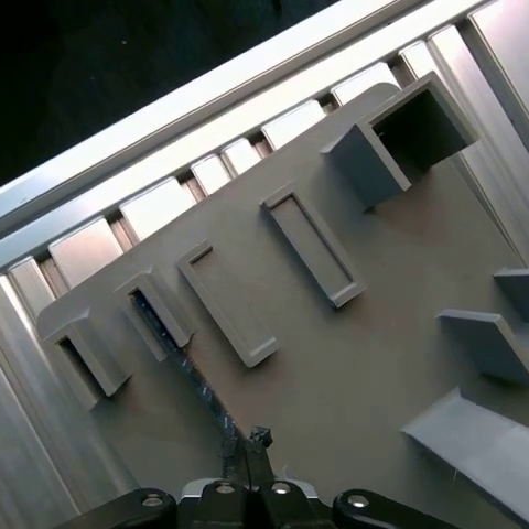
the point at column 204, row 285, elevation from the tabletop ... 0.6 inches
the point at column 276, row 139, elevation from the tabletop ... 0.0 inches
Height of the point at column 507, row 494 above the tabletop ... 2.8 inches
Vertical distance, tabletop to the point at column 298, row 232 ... 0.6 inches
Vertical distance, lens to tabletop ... 8.3 inches
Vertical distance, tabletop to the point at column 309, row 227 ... 0.6 inches
